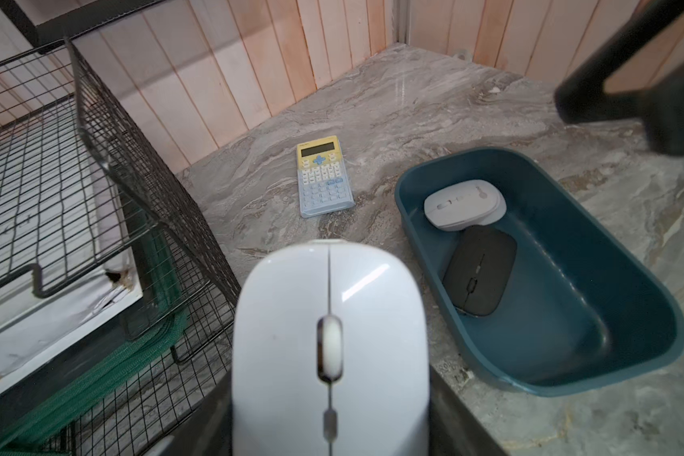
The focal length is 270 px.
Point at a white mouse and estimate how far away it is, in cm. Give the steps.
Pixel: (332, 379)
Edge pixels: (233, 348), (427, 348)
Apparent size = 427 - 233 = 194 px
Actual size ≈ 5.0 cm
Distance = focal length * actual size / apparent size = 270 * 5.0 / 194 = 7.0 cm
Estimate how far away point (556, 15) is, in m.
0.486
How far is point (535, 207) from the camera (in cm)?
32.0
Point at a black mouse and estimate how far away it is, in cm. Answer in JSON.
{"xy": [482, 261], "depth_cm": 29.7}
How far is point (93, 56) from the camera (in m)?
0.405
